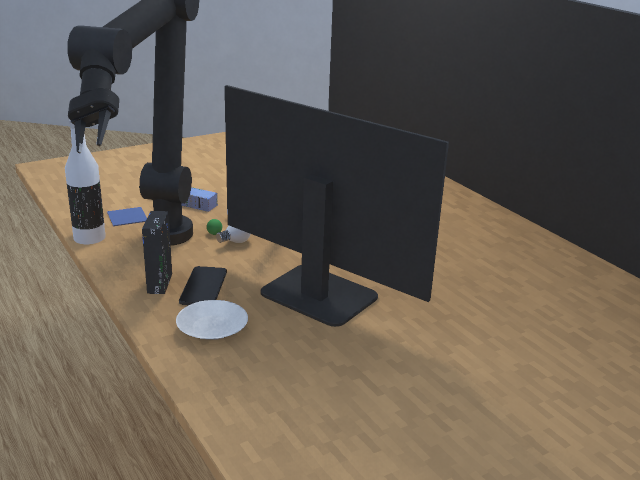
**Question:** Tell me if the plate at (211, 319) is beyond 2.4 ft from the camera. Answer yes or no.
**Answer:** yes

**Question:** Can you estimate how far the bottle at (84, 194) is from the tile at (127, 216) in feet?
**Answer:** 0.7

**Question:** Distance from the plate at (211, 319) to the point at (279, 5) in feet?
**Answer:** 10.5

